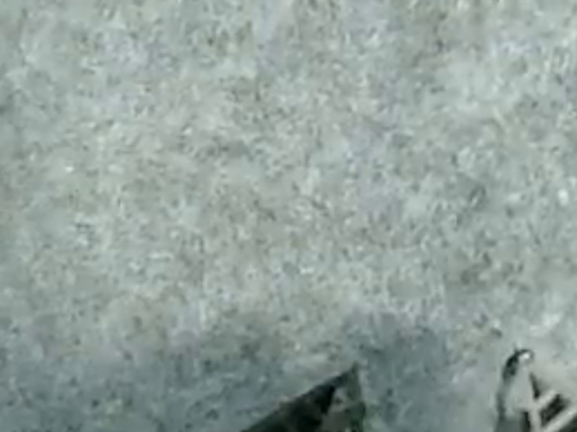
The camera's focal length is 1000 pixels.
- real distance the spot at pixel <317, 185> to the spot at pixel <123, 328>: 3.7 centimetres.
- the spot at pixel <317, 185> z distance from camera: 14.4 centimetres.
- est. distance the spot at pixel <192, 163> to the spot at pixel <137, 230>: 1.3 centimetres.
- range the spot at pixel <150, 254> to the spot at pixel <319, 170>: 2.9 centimetres.
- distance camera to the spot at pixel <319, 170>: 14.3 centimetres.
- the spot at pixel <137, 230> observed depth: 15.3 centimetres.
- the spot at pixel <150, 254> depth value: 15.2 centimetres.
